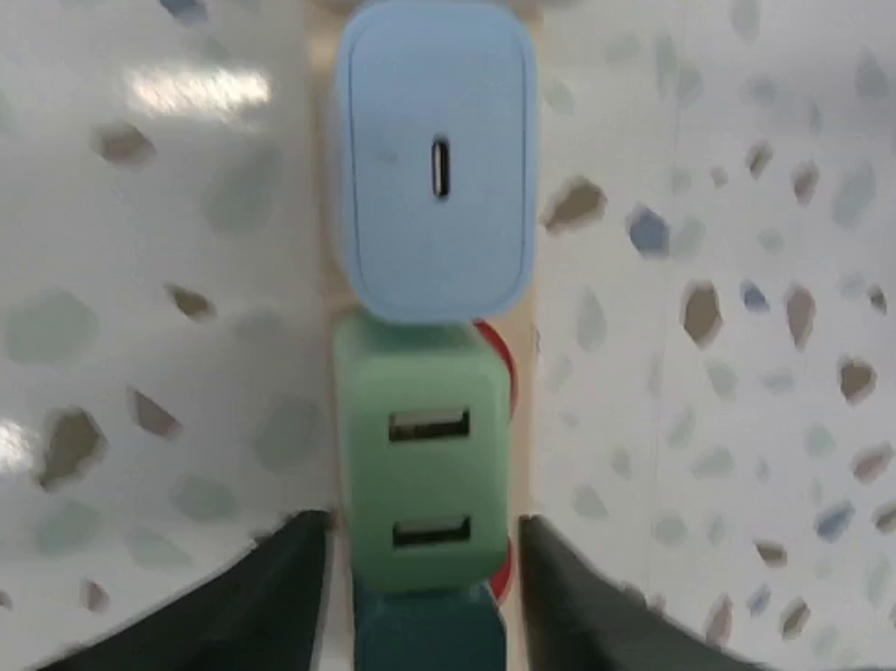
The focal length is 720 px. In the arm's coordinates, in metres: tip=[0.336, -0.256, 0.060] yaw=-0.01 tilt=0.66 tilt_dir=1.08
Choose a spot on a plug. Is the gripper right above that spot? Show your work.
Plug: at (421, 389)
Spot straight below the gripper: (420, 528)
Offset right in the picture: about -0.010 m
Offset up in the picture: about 0.038 m
Picture right, in the arm's axes = (cos(yaw), sin(yaw)) = (cos(-0.01), sin(-0.01)) = (1.000, -0.010)
Picture up, in the arm's axes = (-sin(yaw), cos(yaw)) = (0.010, 1.000)
Move = offset right * picture right + offset up * picture up = -0.010 * (1.000, -0.010) + 0.038 * (0.010, 1.000) = (-0.010, 0.038) m
Goal = tip + move = (0.336, -0.256) + (-0.010, 0.038) = (0.326, -0.218) m
Distance to move = sqrt((-0.010)^2 + 0.038^2) = 0.039 m
Lined up (within 0.02 m)? 0.039 >= 0.02, so no
